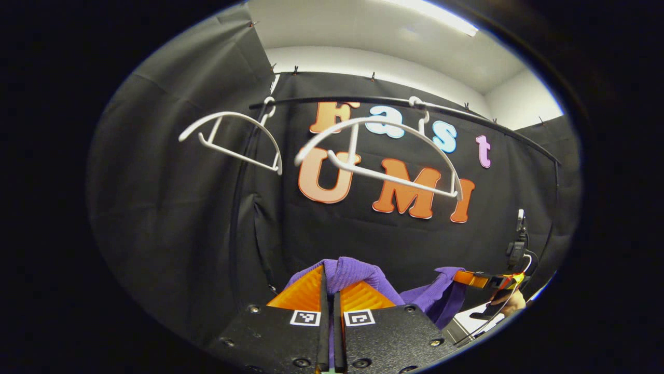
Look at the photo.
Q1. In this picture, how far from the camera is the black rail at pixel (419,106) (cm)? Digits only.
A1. 23.8

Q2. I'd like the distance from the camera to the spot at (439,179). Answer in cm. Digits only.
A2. 81.7

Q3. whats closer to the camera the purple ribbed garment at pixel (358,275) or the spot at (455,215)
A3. purple ribbed garment at pixel (358,275)

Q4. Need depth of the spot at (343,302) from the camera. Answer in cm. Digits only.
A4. 7.9

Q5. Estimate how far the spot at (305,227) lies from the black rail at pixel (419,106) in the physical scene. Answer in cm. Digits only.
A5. 82.8

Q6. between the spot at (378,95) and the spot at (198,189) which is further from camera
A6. spot at (378,95)

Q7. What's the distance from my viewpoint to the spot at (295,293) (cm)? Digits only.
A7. 8.5

